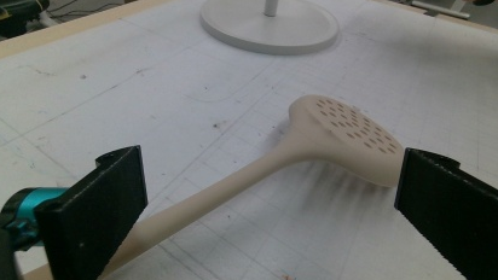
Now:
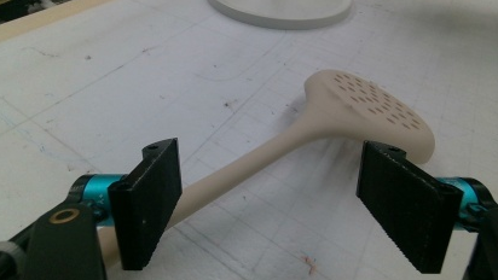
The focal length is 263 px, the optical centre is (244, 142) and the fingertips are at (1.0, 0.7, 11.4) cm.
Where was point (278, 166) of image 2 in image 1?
[263, 186]
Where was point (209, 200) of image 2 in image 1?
[194, 219]
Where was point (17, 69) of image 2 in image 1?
[13, 86]
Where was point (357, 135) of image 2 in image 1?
[335, 159]
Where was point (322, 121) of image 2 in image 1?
[303, 144]
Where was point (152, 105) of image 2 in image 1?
[143, 124]
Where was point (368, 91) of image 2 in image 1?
[349, 116]
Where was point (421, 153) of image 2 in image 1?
[394, 176]
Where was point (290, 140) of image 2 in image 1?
[273, 162]
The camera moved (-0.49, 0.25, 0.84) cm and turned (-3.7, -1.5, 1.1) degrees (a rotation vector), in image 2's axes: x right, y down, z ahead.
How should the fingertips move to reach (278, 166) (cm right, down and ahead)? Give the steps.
Match in image 1: (263, 186)
Lens distortion: small
With the camera's turn undone = (263, 186) rotated by (3.7, 1.5, -1.1) degrees = (270, 168)
Shift in x = 270 - 278 = -8 px, too small to triangulate
Depth by eye: about 18.6 cm
Right of the camera = (x - centre x) * depth / focal length = (278 - 244) * 18.6 / 263 = 2.4 cm
Down from the camera = (y - centre y) * depth / focal length = (166 - 142) * 18.6 / 263 = 1.7 cm
From the fingertips = (right, down, depth) - fingertips = (2.4, 1.7, 18.6) - (1.0, 0.7, 11.4) = (1.4, 1.0, 7.2) cm
Would closing now pinch that exact spot? no
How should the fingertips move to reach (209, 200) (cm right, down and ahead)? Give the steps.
Match in image 1: (194, 219)
Lens distortion: small
With the camera's turn undone = (194, 219) rotated by (3.7, 1.5, -1.1) degrees = (203, 201)
Shift in x = 203 - 209 = -6 px, too small to triangulate
Depth by eye: about 15.8 cm
Right of the camera = (x - centre x) * depth / focal length = (209 - 244) * 15.8 / 263 = -2.1 cm
Down from the camera = (y - centre y) * depth / focal length = (200 - 142) * 15.8 / 263 = 3.5 cm
From the fingertips = (right, down, depth) - fingertips = (-2.1, 3.5, 15.8) - (1.0, 0.7, 11.4) = (-3.1, 2.8, 4.4) cm
Would closing now pinch that exact spot? no
